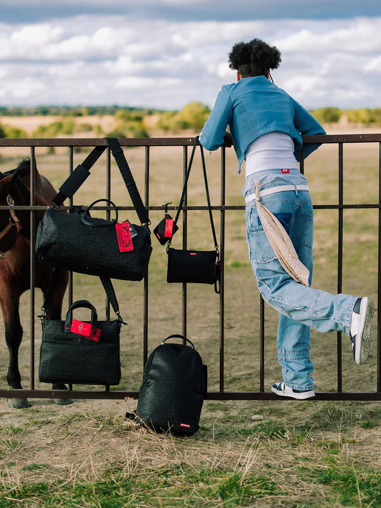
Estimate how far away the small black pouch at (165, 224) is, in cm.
347.5
